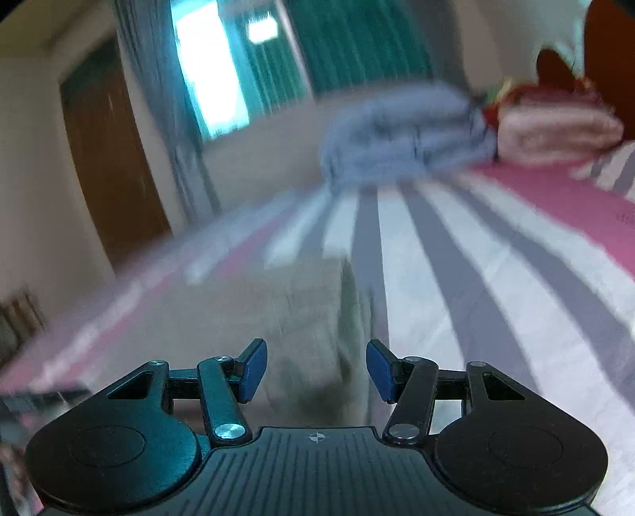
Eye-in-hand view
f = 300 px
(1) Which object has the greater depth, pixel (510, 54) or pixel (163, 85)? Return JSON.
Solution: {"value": "pixel (163, 85)"}
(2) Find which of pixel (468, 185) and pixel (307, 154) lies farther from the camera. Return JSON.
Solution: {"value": "pixel (307, 154)"}
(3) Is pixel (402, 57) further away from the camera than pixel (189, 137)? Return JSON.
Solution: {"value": false}
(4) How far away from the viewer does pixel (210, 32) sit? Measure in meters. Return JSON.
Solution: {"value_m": 1.37}
